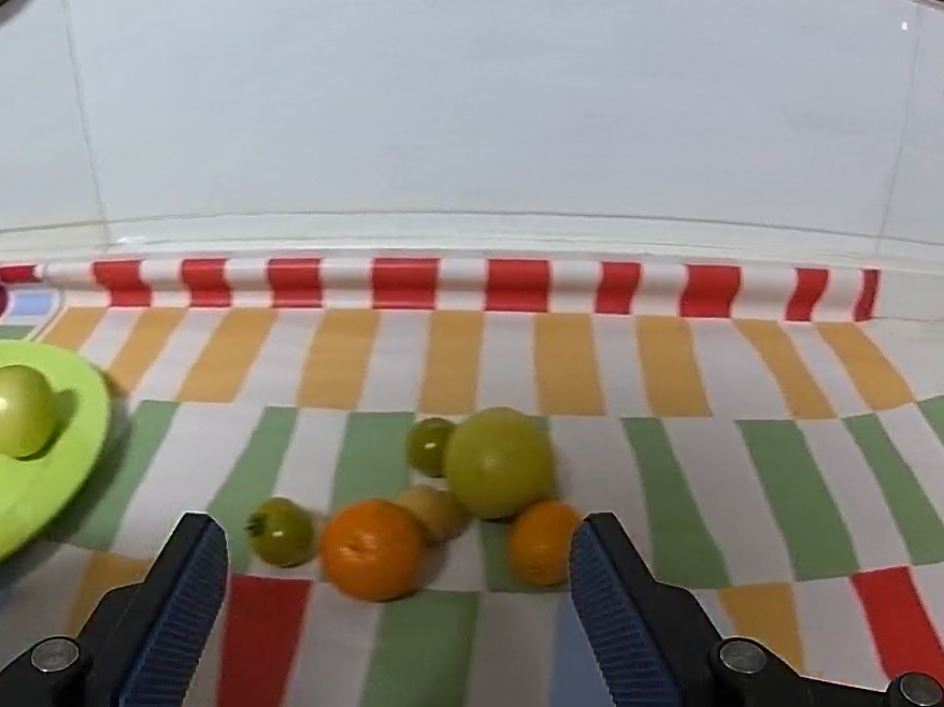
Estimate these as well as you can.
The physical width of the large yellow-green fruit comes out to 46 millimetres.
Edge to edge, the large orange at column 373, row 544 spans 40 millimetres.
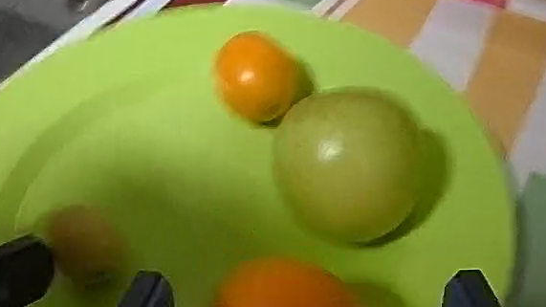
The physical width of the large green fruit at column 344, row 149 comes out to 45 millimetres.
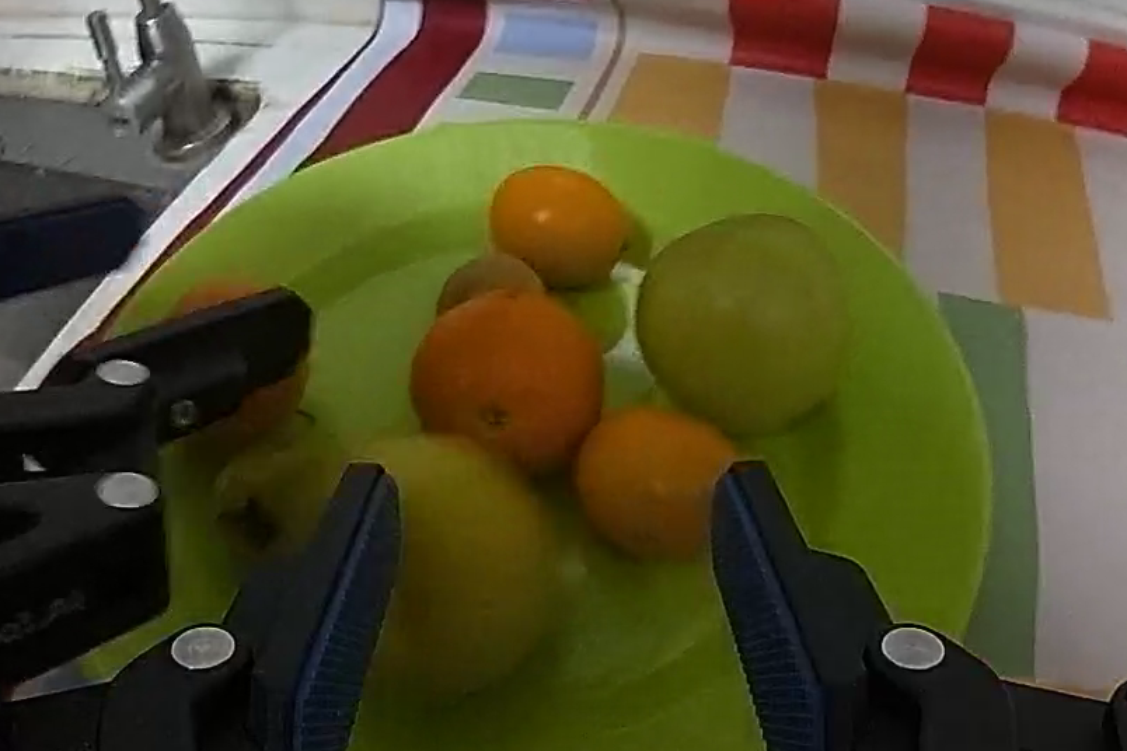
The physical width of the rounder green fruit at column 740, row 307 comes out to 46 millimetres.
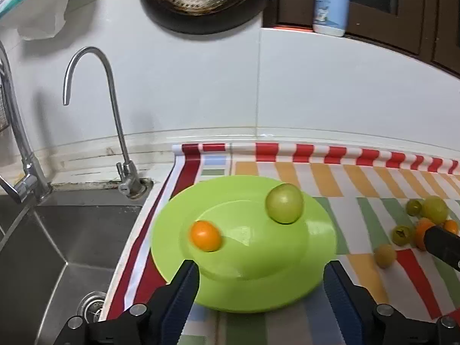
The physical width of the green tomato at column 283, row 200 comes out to 48 millimetres.
